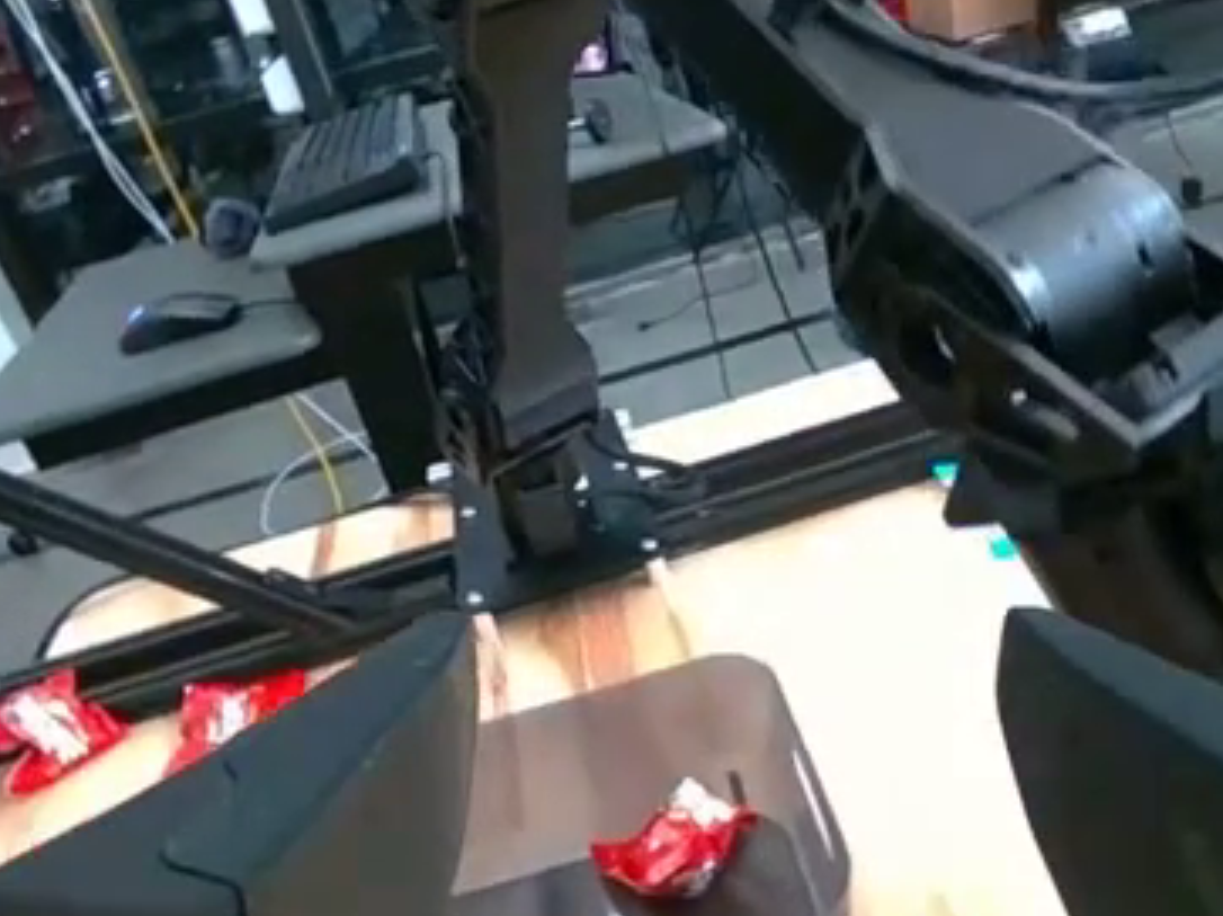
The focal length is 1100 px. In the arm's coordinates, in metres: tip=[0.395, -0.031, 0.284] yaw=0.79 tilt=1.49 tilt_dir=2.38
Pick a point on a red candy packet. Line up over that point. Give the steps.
Red candy packet: pixel (670, 860)
Where the gripper would land: below the picture
Error right in the picture ≈ -0.062 m
Error up in the picture ≈ 0.223 m
Picture right, in the arm's axes = (cos(yaw), sin(yaw)) = (cos(0.79), sin(0.79)) = (0.704, 0.710)
Picture up, in the arm's axes = (-sin(yaw), cos(yaw)) = (-0.710, 0.704)
Move = error right × picture right + error up × picture up = -0.062 × (0.704, 0.710) + 0.223 × (-0.710, 0.704) = (-0.202, 0.113) m
Target = tip + move = (0.395, -0.031) + (-0.202, 0.113) = (0.193, 0.082) m
Length of the move = √((-0.202)² + 0.113²) = 0.231 m
Lined up before the move (within 0.02 m)? 0.231 ≥ 0.02, so no
